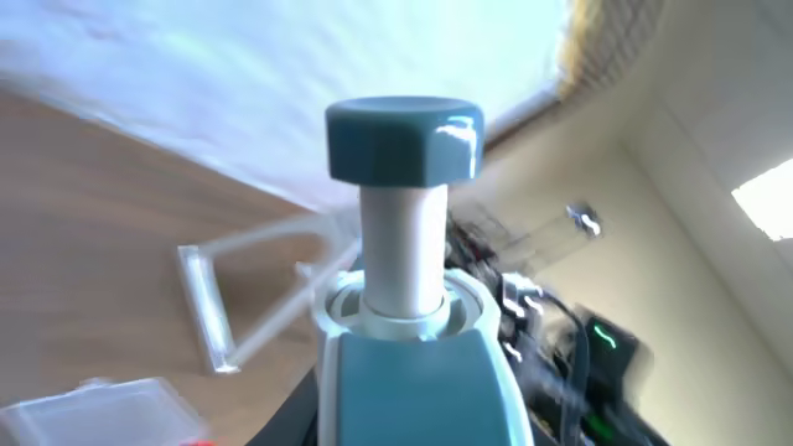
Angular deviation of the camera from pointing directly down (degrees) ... 78
